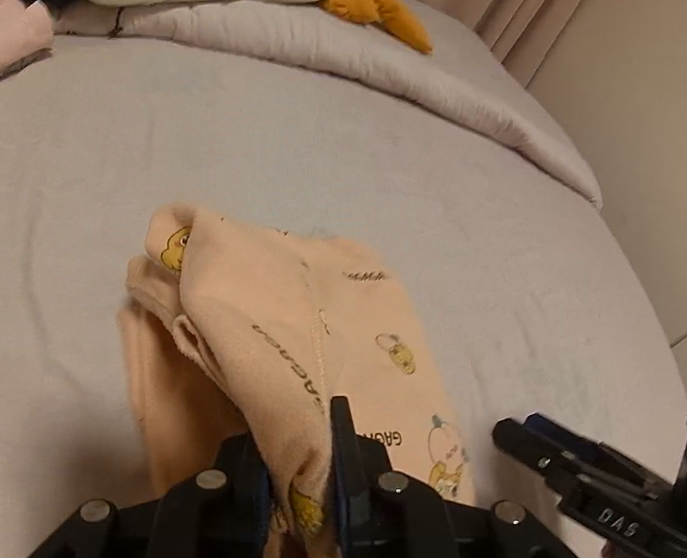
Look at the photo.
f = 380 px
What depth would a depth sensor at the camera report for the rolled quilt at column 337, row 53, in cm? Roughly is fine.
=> 51
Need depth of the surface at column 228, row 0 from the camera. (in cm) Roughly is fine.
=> 45
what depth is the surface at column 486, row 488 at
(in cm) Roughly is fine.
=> 23
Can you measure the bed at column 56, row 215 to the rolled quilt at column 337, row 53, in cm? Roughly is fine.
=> 46
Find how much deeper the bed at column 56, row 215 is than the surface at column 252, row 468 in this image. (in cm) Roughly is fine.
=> 13
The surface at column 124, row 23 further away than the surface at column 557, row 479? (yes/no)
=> Yes
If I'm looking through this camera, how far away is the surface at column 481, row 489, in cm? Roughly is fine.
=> 23
